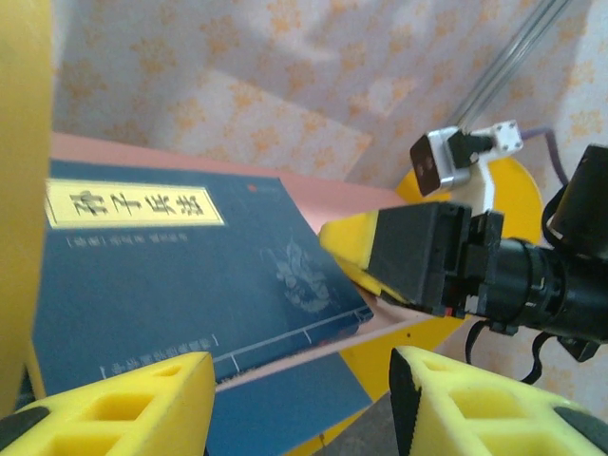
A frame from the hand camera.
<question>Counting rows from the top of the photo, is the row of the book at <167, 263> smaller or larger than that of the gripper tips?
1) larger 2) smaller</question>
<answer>2)</answer>
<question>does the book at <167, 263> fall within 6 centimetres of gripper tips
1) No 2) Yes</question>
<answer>1)</answer>
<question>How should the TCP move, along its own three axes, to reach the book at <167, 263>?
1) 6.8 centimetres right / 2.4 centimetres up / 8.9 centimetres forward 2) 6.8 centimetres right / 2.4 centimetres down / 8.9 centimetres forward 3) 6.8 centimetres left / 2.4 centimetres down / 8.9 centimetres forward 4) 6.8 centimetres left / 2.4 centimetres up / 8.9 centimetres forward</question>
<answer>3)</answer>
